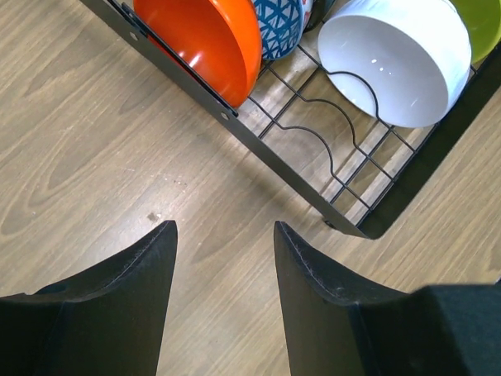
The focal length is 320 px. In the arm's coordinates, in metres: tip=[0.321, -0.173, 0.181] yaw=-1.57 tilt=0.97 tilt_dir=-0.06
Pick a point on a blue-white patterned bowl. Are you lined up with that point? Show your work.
Blue-white patterned bowl: at (283, 6)
Spot straight below the gripper: (217, 222)
Gap right in the picture ≈ 0.056 m
Gap up in the picture ≈ 0.191 m
Picture right, in the arm's axes = (cos(yaw), sin(yaw)) = (cos(-1.57), sin(-1.57)) = (0.001, -1.000)
Picture up, in the arm's axes = (-sin(yaw), cos(yaw)) = (1.000, 0.001)
Move = gap right × picture right + gap up × picture up = 0.056 × (0.001, -1.000) + 0.191 × (1.000, 0.001) = (0.191, -0.056) m
Goal = tip + move = (0.321, -0.173) + (0.191, -0.056) = (0.512, -0.229) m
Distance to move = √(0.191² + (-0.056)²) = 0.199 m
Lined up (within 0.02 m)? 0.199 ≥ 0.02, so no
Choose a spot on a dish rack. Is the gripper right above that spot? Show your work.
Dish rack: at (358, 167)
Spot straight below the gripper: (217, 222)
Gap right in the picture ≈ 0.139 m
Gap up in the picture ≈ 0.054 m
Picture right, in the arm's axes = (cos(yaw), sin(yaw)) = (cos(-1.57), sin(-1.57)) = (0.001, -1.000)
Picture up, in the arm's axes = (-sin(yaw), cos(yaw)) = (1.000, 0.001)
Move = gap right × picture right + gap up × picture up = 0.139 × (0.001, -1.000) + 0.054 × (1.000, 0.001) = (0.054, -0.139) m
Goal = tip + move = (0.321, -0.173) + (0.054, -0.139) = (0.375, -0.312) m
Distance to move = √(0.054² + (-0.139)²) = 0.149 m
Lined up (within 0.02 m)? 0.149 ≥ 0.02, so no
